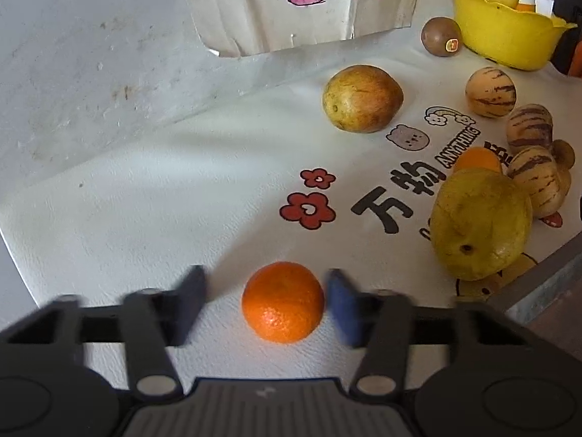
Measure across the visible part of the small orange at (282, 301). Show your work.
Physical size ≈ 3.4 cm
Endpoints: (279, 344), (286, 261)
Apparent size = √((286 − 279)² + (344 − 261)²) = 83 px
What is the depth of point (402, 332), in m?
0.077
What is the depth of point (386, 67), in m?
0.405
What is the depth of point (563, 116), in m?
0.352
